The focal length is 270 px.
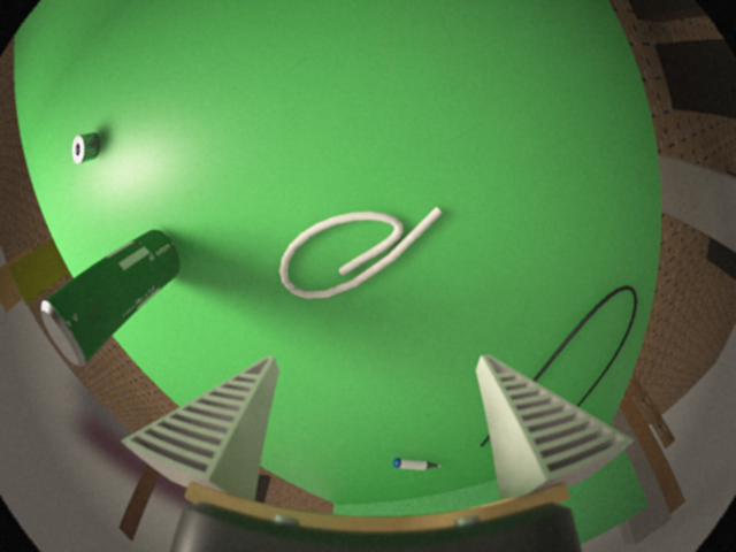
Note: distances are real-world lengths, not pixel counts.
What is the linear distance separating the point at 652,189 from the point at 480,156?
0.21 meters

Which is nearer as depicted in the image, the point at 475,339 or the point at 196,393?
the point at 475,339

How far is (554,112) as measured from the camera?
134 mm

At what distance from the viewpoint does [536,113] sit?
0.450 ft

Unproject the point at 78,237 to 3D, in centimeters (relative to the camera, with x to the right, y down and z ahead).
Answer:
(-37.8, -5.0, 19.6)

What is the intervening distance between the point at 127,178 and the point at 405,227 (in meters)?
0.26

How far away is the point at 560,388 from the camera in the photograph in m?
0.27

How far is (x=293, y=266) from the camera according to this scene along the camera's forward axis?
0.20m

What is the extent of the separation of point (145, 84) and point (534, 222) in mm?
345

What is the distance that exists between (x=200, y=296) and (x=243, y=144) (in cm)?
14.9

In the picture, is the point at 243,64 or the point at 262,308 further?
the point at 262,308

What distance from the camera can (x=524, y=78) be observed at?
126mm

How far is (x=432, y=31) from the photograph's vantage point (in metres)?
0.12

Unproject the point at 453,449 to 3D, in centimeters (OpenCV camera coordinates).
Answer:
(13.4, 27.1, 34.1)

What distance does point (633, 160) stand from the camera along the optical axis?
0.14 meters

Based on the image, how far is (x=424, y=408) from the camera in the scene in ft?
0.93

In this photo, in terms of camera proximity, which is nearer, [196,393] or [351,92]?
[351,92]
